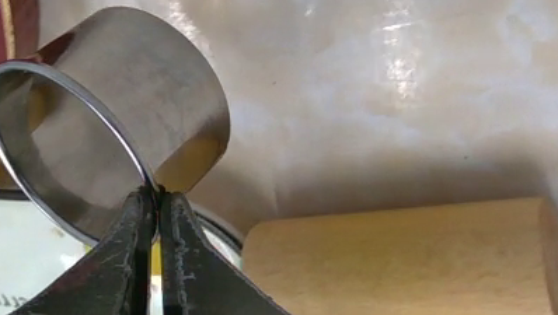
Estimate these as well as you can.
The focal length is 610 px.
more remote of point <516, 291> and point <258, 202>:
Point <258, 202>.
depth at point <67, 59>:
0.132 meters.
depth of point <338, 279>:
0.198 meters.
